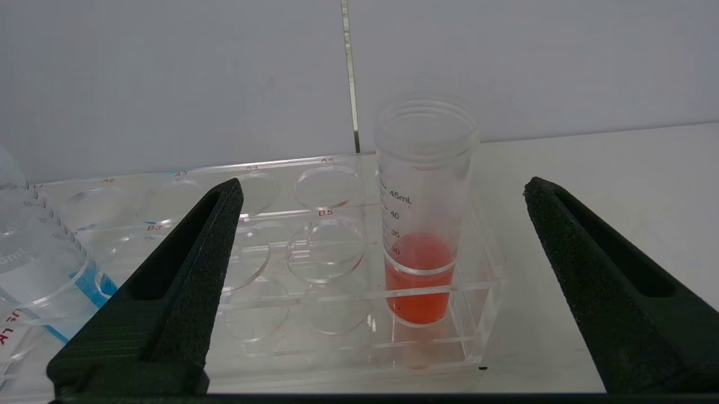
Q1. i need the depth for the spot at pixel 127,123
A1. 28.5 centimeters

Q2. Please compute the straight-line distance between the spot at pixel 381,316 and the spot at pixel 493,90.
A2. 18.9 centimeters

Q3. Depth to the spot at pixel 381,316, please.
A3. 20.2 centimeters

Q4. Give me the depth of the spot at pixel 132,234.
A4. 27.4 centimeters

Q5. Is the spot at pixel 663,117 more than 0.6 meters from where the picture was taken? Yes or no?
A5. no

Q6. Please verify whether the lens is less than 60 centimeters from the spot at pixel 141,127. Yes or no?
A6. yes

